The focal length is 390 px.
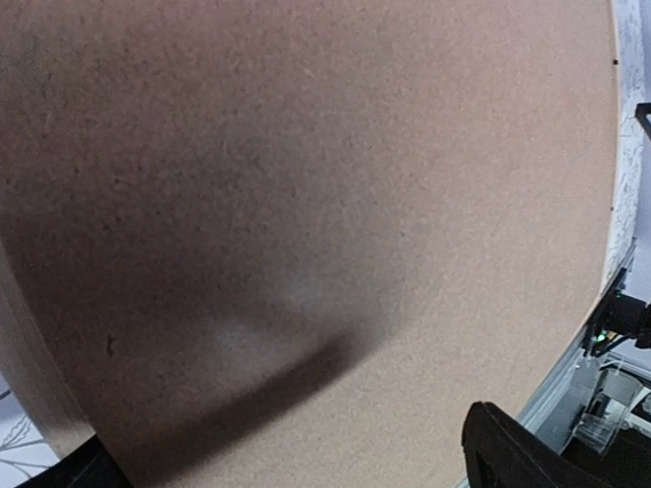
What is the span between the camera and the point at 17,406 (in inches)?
3.38

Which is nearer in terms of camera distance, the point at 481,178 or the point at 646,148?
the point at 481,178

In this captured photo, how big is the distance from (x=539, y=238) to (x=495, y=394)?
10.9 centimetres

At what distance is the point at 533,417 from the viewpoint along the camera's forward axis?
1.345 feet

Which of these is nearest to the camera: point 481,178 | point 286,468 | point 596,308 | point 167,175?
point 167,175

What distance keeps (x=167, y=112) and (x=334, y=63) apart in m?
0.046

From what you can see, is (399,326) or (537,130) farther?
(537,130)

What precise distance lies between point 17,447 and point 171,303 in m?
0.084

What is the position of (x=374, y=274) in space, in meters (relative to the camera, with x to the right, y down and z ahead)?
(0.016, 0.010, 0.124)

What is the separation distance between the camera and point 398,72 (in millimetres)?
109

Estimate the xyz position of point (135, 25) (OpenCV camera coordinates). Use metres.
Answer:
(-0.037, -0.043, 0.062)

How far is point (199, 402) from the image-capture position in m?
0.095

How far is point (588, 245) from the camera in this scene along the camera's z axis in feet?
1.014

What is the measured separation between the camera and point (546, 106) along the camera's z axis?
0.184 meters

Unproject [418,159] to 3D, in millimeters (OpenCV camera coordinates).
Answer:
(31, -28, 124)

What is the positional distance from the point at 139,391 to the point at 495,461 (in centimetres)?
8.7

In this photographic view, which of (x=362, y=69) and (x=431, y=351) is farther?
(x=431, y=351)

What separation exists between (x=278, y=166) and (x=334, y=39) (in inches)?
1.47

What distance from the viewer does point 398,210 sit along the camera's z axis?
12.4cm

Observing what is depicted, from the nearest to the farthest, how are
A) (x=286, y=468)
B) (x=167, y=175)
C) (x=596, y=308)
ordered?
(x=167, y=175)
(x=286, y=468)
(x=596, y=308)

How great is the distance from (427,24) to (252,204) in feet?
0.277

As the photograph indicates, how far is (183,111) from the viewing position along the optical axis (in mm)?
74

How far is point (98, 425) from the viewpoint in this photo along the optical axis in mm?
75
